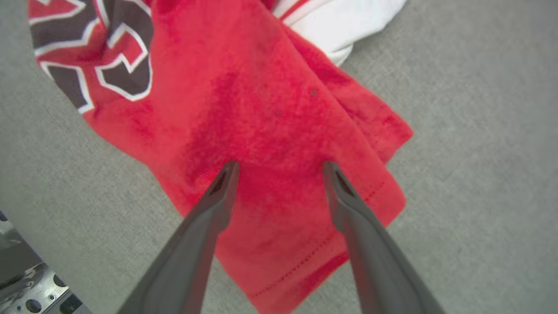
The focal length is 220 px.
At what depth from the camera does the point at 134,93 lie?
11.0 cm

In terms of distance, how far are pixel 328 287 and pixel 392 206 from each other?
0.221ft

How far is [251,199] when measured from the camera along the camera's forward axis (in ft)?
0.394

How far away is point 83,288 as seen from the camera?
0.445 feet

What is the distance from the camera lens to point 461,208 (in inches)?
5.45

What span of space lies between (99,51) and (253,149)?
0.309 ft

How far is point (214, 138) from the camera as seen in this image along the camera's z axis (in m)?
0.109

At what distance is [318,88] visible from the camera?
0.104 meters

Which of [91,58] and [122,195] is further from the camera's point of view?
[122,195]

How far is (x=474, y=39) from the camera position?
0.458 ft

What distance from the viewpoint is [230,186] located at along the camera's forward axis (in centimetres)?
9.4

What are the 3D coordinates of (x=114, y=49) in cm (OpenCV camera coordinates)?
(-8.5, -5.5, 10.8)

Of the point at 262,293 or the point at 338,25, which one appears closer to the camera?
the point at 338,25

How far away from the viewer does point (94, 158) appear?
128mm

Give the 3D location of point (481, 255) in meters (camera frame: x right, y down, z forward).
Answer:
(0.143, 0.071, 0.142)

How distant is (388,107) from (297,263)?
10.4cm

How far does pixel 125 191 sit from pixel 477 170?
0.753 ft

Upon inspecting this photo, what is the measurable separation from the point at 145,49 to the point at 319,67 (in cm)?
9.0

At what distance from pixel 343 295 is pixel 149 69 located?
17.6 centimetres

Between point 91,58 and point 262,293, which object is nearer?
point 91,58

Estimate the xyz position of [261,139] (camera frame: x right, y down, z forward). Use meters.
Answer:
(-0.008, -0.008, 0.111)
